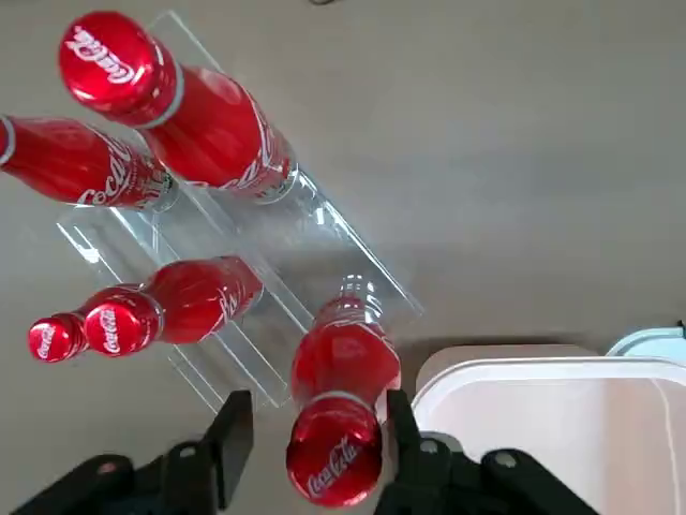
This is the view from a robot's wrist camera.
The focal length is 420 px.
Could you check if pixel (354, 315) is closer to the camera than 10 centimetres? No
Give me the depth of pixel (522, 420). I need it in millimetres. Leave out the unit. 441
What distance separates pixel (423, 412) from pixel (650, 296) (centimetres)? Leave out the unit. 29.4
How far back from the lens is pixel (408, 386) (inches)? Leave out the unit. 17.7
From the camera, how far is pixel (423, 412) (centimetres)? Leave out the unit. 30.7
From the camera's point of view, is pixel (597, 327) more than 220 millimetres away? Yes
